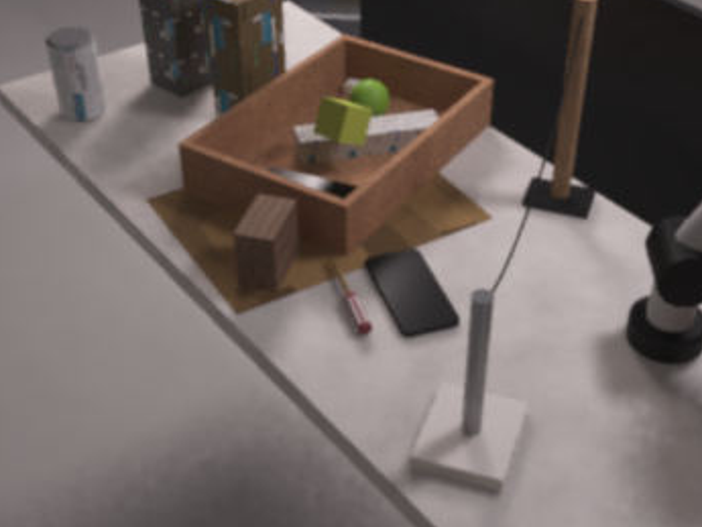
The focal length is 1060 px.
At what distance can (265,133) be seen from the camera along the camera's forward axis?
1529 mm

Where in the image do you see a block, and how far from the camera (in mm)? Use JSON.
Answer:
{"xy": [342, 121], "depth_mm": 1397}

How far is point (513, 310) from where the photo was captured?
48.73 inches

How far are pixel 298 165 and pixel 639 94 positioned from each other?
506 millimetres

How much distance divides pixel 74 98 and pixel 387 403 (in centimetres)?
72.0

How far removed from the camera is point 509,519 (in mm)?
999

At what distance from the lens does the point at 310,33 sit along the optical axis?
5.928ft

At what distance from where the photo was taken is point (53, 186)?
2723 millimetres

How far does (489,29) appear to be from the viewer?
5.726 ft

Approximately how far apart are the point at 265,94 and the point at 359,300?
1.328 feet

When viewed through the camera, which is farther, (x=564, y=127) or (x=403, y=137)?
(x=403, y=137)

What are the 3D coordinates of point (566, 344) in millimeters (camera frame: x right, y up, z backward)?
(244, -92, -1190)

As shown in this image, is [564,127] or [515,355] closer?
[515,355]

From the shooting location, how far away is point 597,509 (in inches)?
39.61

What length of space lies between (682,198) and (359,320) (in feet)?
1.968

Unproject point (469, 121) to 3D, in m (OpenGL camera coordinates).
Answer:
(0.167, 0.201, -1.497)

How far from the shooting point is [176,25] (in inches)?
61.55
